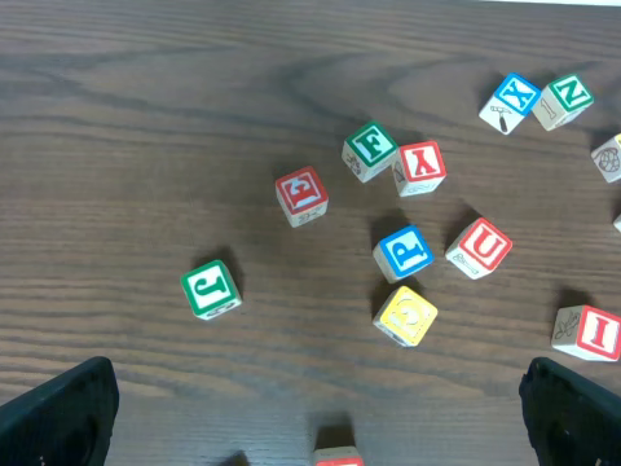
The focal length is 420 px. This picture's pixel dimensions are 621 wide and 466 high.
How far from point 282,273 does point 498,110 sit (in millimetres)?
219

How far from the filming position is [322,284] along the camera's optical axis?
317 millimetres

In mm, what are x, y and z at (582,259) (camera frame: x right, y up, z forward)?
(216, -21, 327)

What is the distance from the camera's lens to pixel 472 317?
0.313 metres

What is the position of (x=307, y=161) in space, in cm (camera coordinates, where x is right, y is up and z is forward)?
(-0.3, 5.9, 34.4)

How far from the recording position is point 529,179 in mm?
345

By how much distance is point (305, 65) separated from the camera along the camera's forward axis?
369 millimetres

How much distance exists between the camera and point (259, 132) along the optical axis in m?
0.350

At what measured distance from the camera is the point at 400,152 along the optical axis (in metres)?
0.315

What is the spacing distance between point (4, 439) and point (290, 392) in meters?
0.245

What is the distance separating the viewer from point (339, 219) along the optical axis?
0.331 meters

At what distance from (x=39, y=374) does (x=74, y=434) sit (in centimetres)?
26.1

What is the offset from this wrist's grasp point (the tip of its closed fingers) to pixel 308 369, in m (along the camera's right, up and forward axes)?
(-0.002, -0.064, 0.205)

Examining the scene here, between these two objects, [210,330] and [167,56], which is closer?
[210,330]

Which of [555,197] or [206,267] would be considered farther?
[555,197]

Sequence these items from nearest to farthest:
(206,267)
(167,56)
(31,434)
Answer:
(31,434) → (206,267) → (167,56)

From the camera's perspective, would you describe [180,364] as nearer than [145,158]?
Yes

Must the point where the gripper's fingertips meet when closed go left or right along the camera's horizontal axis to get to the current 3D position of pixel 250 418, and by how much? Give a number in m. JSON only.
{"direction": "left", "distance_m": 0.042}

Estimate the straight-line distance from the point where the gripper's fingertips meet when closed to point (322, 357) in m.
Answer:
0.215

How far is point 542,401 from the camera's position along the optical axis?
84 mm

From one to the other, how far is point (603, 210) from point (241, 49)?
0.336 meters

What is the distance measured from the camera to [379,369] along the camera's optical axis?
302 millimetres

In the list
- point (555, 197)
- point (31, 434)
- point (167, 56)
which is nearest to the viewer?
point (31, 434)

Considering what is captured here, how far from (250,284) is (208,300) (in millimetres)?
42

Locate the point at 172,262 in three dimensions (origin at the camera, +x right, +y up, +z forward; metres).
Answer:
(-0.104, -0.022, 0.319)

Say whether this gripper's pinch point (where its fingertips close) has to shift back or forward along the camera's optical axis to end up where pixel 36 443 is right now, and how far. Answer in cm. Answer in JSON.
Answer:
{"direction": "back", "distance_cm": 2.1}

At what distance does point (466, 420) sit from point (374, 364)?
0.075 meters
